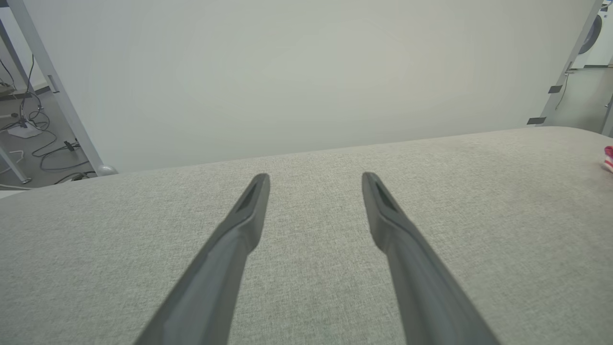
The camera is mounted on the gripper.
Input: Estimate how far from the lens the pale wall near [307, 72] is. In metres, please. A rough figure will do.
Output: About 0.49 metres.
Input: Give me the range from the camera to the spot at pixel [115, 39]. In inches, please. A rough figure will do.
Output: About 16 inches.
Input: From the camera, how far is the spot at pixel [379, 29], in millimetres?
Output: About 464 millimetres.
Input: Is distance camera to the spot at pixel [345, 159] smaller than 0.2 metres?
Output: No.
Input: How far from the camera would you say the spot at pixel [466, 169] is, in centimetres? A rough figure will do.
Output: About 29 centimetres.
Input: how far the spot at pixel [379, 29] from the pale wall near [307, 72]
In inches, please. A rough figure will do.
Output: About 7 inches.
